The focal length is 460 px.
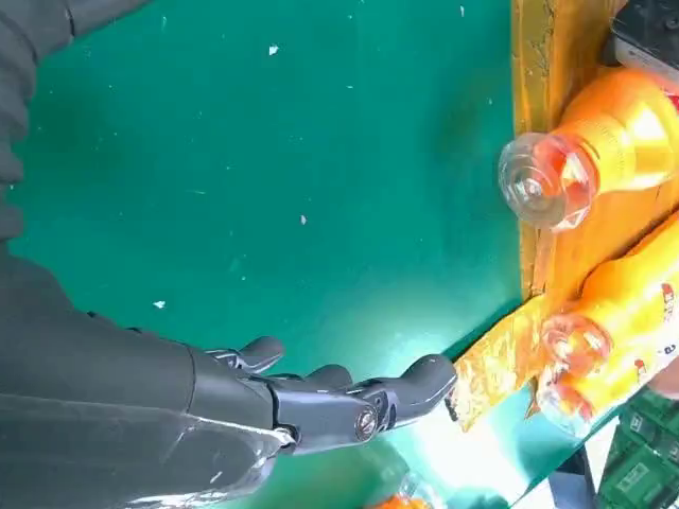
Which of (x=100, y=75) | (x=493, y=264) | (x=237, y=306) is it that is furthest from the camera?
(x=493, y=264)

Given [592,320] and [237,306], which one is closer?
[237,306]

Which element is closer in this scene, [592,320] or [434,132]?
[434,132]

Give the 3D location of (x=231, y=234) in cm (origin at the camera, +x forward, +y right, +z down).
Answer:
(23.6, -5.5, -1.0)

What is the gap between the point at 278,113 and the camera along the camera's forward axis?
0.219 meters

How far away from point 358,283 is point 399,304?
0.050 m

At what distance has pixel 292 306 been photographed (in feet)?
0.925

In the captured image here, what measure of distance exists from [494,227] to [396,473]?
0.276 m

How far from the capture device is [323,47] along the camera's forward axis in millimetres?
215

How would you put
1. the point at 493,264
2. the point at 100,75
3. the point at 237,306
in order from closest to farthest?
the point at 100,75 → the point at 237,306 → the point at 493,264

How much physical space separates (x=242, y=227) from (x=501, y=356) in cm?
31.2

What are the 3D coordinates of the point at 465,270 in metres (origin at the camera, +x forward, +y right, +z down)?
(0.363, 0.099, 0.013)

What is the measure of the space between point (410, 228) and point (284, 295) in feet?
0.312

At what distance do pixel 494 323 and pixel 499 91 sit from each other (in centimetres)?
22.3

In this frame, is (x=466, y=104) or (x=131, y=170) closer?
(x=131, y=170)

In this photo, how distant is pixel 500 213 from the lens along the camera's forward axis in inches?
13.86

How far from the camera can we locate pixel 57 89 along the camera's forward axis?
0.551 ft

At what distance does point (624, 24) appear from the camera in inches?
11.01

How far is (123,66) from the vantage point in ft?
0.576

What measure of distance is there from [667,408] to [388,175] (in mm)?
3156

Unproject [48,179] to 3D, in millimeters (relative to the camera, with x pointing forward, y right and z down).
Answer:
(180, -115, -30)

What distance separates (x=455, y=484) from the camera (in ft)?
1.846

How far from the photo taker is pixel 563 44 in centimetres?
29.4
